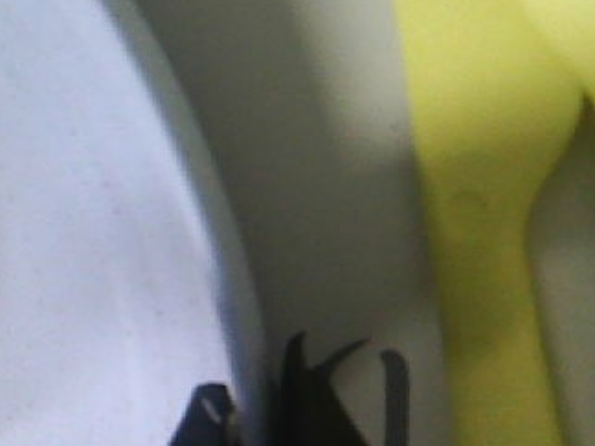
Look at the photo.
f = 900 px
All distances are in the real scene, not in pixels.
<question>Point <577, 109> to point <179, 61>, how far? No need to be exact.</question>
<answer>I'd say 6 centimeters.</answer>
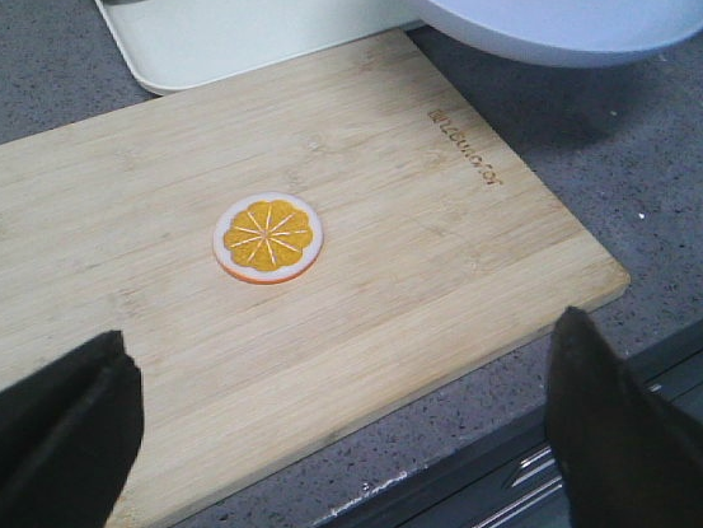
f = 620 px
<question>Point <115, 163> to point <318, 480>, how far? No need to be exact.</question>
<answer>I'd say 21 centimeters.</answer>
